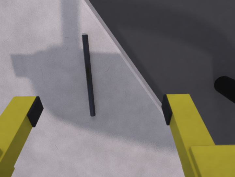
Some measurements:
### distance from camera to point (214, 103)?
0.938 m.

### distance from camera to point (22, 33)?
0.163 m.

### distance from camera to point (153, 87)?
0.961 m.

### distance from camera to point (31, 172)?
0.207 m.

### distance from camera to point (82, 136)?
0.184 m.

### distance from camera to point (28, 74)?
0.173 m.

